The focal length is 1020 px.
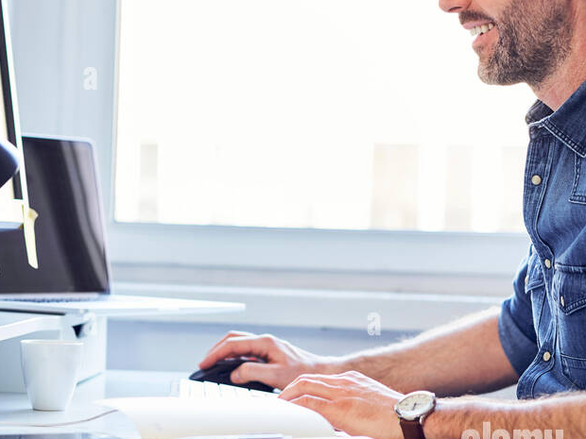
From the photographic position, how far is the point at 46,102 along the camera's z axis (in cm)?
209

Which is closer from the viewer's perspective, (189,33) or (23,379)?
(23,379)

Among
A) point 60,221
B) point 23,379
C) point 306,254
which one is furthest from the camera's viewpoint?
point 306,254

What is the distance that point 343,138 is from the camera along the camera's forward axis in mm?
2110

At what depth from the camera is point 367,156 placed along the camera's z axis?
6.90 feet

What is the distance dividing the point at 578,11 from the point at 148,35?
1.04m

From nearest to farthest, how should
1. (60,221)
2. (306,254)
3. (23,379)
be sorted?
(23,379) → (60,221) → (306,254)

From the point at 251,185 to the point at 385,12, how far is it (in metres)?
0.45

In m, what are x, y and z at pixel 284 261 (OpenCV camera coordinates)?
(-0.02, 0.08, 2.07)

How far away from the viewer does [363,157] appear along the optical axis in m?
2.11

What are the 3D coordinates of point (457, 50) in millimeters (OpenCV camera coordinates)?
(335, -345, 2119)

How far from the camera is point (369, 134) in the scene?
211 cm

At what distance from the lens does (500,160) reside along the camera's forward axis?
211 centimetres

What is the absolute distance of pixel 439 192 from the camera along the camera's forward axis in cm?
210

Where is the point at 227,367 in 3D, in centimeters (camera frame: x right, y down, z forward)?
(-9, 20, 135)

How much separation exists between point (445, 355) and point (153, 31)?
3.23 ft

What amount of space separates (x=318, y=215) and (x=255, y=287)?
0.20m

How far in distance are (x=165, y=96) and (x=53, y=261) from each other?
600 millimetres

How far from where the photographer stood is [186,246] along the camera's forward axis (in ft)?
6.86

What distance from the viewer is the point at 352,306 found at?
1931 mm

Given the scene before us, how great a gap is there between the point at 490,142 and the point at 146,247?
734 mm

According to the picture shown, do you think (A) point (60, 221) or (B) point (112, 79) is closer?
(A) point (60, 221)

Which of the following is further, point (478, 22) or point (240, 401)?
point (478, 22)
